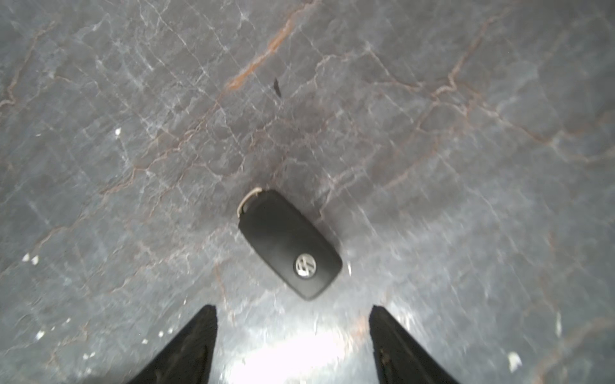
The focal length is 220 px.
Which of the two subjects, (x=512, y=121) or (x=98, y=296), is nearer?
(x=512, y=121)

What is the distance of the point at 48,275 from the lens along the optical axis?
0.152m

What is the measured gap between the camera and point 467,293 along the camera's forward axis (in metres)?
0.133

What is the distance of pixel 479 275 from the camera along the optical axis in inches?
5.20

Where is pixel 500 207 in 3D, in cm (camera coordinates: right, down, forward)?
(12.3, 0.8, 12.9)

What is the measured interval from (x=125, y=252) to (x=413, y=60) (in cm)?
21.7

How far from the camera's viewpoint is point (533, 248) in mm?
129

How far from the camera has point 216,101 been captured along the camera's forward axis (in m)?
0.137

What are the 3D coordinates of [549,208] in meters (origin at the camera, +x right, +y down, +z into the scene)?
(0.150, 0.009, 0.127)

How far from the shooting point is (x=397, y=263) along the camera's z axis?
13.5cm

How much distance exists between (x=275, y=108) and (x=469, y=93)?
11.5 cm

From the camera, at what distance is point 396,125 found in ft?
0.428

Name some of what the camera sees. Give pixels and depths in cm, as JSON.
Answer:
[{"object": "black car key", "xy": [289, 242], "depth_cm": 12.3}]

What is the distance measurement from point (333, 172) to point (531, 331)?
151 millimetres

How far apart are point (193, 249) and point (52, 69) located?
5.78 inches

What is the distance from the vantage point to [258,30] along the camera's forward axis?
133 mm
